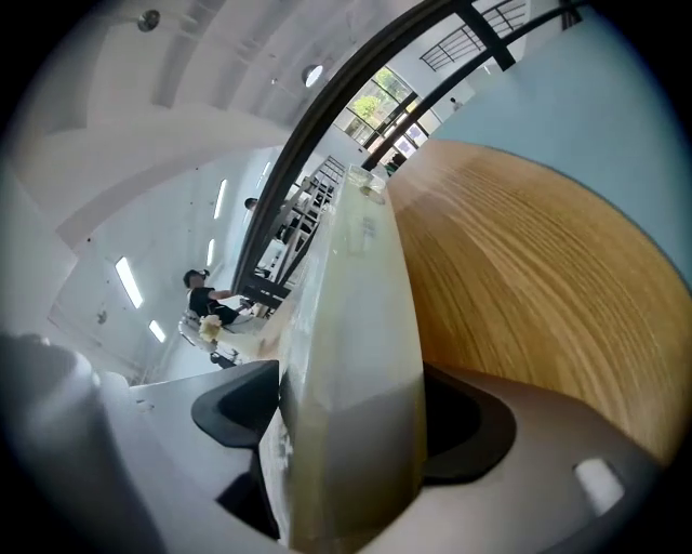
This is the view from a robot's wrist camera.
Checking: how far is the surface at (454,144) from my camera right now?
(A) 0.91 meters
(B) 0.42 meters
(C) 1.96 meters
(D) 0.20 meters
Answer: D
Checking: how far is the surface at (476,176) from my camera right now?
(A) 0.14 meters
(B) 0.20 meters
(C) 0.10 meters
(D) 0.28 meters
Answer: A
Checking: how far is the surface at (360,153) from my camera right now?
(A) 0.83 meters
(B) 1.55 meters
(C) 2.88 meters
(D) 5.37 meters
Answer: D
